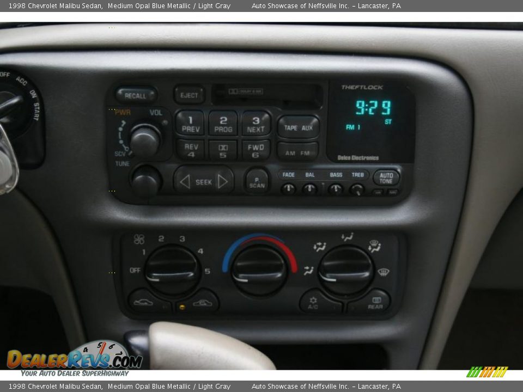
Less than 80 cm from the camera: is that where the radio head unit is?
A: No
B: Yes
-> B: Yes
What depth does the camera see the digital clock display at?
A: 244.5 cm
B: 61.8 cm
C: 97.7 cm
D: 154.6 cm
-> B: 61.8 cm
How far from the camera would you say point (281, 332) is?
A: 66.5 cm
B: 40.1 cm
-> A: 66.5 cm
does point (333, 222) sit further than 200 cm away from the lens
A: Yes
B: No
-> B: No
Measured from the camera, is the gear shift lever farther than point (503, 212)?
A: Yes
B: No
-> B: No
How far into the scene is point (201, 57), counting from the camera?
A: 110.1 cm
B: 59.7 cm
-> B: 59.7 cm
